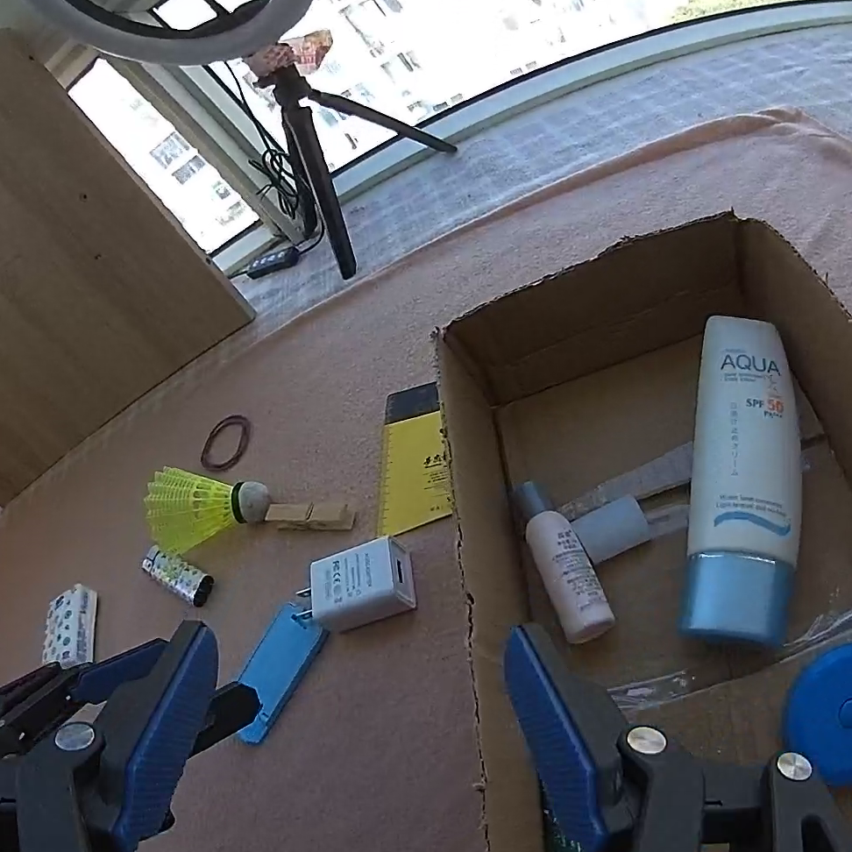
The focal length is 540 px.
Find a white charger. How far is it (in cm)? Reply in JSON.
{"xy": [363, 584], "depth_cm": 25.4}
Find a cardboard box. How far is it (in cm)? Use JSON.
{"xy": [567, 382], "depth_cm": 26.2}
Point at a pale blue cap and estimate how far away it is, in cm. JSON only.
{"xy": [733, 595], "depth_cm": 15.1}
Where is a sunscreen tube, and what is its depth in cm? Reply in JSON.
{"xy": [742, 524], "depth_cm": 15.6}
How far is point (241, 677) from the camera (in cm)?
29.2
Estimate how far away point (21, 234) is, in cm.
42.7
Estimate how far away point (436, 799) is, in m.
0.204
